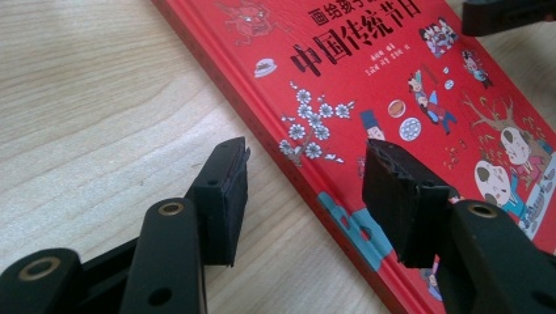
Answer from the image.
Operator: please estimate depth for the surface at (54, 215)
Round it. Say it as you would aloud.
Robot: nine centimetres
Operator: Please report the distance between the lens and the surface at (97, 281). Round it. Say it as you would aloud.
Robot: six centimetres
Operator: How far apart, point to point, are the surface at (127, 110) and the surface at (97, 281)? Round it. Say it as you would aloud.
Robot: seven centimetres
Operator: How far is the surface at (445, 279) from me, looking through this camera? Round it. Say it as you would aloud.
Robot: seven centimetres
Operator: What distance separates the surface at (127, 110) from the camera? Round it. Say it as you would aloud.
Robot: eleven centimetres
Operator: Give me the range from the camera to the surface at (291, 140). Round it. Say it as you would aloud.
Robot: twelve centimetres
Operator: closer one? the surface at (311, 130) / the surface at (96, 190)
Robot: the surface at (96, 190)
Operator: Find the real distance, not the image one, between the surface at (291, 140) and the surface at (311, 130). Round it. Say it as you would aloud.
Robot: one centimetre
